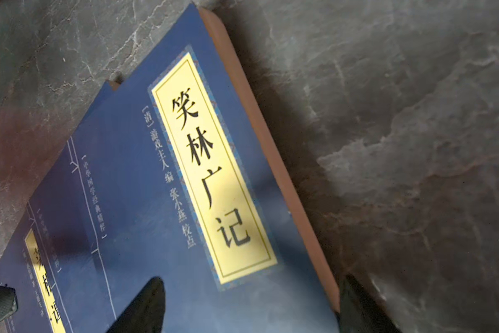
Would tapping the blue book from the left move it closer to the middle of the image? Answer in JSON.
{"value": "yes"}
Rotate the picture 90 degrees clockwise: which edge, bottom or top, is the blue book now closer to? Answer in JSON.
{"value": "top"}
